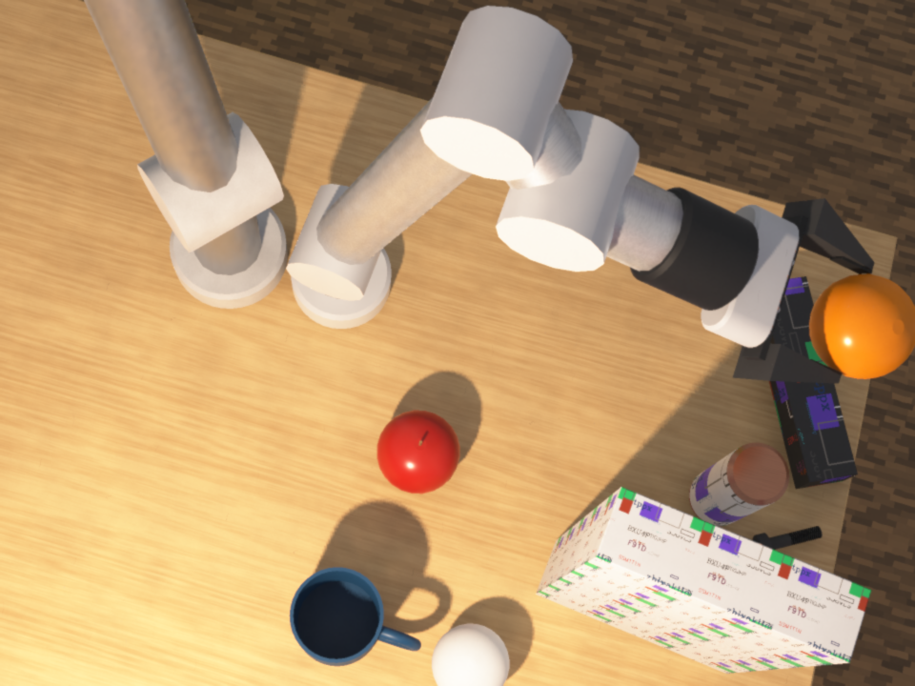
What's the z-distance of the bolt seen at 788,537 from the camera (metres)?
1.168
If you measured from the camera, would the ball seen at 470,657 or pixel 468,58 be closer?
pixel 468,58
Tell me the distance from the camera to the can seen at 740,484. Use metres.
1.058
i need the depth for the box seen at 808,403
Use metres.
1.181
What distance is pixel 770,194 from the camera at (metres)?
2.266
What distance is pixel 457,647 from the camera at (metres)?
1.075
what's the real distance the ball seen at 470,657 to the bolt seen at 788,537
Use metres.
0.319
